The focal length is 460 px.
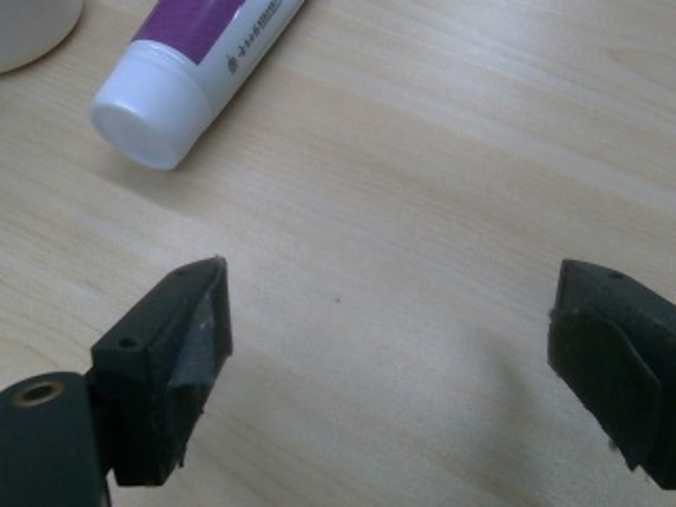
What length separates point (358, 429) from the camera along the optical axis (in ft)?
0.365

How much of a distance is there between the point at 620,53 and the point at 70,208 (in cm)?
19.8

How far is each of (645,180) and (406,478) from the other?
0.117 m

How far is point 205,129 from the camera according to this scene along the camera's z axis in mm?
151

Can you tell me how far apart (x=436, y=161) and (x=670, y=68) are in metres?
0.101

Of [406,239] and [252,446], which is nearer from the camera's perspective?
[252,446]

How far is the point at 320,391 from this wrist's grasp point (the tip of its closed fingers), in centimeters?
3.2

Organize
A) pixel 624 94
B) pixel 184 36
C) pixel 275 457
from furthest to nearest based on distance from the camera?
pixel 624 94 > pixel 184 36 > pixel 275 457

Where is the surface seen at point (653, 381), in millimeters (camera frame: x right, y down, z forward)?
(45, 18, 64)

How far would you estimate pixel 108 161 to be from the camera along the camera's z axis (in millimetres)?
146

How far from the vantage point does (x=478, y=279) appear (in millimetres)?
129

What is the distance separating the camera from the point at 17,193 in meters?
0.141

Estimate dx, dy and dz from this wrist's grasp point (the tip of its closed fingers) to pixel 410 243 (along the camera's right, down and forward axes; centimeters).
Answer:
(1.0, -0.9, 2.1)

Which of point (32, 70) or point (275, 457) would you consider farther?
point (32, 70)

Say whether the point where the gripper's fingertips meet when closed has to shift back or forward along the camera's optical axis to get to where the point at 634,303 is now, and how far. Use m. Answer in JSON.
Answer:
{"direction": "back", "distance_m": 0.041}

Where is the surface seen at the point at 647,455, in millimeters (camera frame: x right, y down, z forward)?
(46, 30, 66)

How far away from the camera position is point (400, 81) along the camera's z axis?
0.530 ft

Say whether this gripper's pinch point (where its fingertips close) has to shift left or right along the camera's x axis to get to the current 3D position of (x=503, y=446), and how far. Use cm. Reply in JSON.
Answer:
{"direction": "right", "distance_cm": 2.9}

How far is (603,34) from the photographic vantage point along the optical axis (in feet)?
0.569

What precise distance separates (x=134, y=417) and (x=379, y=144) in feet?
0.364

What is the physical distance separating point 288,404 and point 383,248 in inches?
1.97

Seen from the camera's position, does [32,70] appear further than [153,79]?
Yes

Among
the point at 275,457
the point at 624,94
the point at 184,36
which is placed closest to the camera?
the point at 275,457

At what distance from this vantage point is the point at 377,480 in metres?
0.107

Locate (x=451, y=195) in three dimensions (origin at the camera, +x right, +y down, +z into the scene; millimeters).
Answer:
(35, -18, 140)

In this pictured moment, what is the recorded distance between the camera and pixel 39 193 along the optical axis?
0.461 ft

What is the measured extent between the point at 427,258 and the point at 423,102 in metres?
0.059
